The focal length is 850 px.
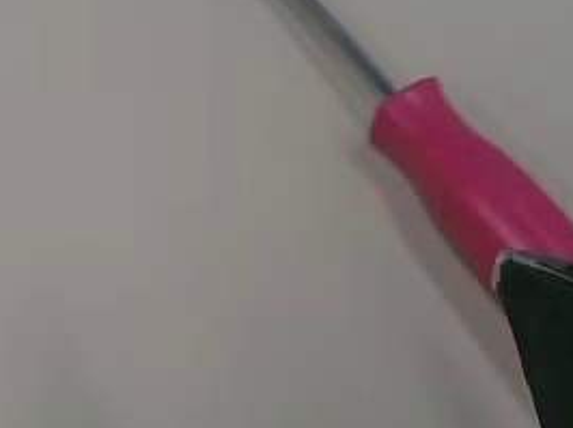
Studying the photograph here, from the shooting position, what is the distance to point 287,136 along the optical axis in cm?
22.1

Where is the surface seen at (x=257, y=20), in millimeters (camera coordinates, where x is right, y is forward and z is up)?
(-8, 237, 54)

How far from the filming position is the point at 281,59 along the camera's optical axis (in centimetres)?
23.1

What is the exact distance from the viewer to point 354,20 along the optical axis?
240mm

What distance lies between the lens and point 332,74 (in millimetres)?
230

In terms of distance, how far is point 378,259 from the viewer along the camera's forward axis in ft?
0.682

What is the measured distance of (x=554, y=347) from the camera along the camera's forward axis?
0.095 m

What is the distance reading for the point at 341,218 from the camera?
0.696 ft

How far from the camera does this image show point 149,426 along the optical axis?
176 millimetres

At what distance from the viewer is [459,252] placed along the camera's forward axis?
0.203 m
